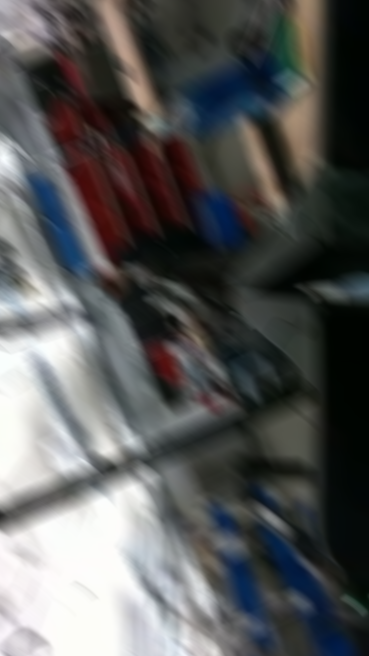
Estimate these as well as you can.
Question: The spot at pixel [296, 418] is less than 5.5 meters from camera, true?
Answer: Yep

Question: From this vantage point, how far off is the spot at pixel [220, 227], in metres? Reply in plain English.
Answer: Around 2.59 meters.

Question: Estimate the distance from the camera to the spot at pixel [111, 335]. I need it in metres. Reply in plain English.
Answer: Depth: 4.46 meters.

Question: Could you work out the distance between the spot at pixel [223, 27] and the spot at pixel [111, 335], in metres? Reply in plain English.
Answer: About 3.36 meters, straight-line.

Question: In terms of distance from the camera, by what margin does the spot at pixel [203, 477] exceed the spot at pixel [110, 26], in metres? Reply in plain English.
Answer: Approximately 2.16 meters.

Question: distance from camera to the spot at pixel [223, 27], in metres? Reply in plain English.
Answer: About 2.24 meters.

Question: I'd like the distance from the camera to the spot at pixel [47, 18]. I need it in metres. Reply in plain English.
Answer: Roughly 2.57 meters.

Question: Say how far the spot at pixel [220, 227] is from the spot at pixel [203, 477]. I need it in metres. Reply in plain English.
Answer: Estimated: 3.23 meters.

